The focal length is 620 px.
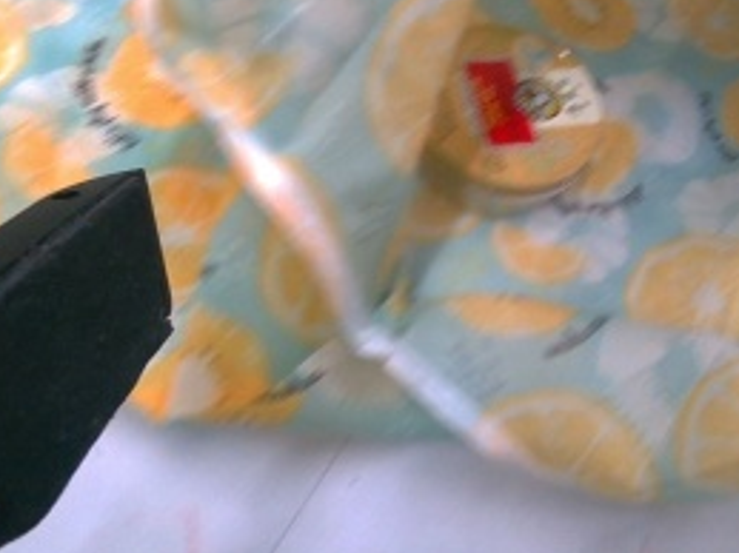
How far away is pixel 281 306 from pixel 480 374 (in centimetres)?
6.1

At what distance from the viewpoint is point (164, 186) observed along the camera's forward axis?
208mm

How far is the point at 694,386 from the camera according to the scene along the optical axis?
15.7 centimetres

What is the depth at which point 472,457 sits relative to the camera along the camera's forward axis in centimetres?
18.7

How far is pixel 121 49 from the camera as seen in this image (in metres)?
0.230

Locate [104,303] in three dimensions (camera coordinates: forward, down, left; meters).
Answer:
(0.076, 0.003, 0.031)

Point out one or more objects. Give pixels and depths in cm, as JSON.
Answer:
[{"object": "red label", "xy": [512, 115], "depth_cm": 20.7}]

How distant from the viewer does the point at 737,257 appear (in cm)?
22.1

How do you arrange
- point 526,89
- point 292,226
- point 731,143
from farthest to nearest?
1. point 731,143
2. point 526,89
3. point 292,226

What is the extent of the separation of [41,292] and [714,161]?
0.812ft

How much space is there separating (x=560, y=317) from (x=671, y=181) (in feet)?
0.342

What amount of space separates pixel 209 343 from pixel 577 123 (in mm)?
141

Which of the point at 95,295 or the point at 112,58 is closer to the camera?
the point at 95,295

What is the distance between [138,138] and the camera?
216 millimetres

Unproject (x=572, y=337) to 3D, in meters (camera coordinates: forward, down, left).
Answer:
(0.163, 0.017, -0.055)

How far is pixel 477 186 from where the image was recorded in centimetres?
20.2

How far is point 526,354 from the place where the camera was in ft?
0.536

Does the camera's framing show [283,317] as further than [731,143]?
No
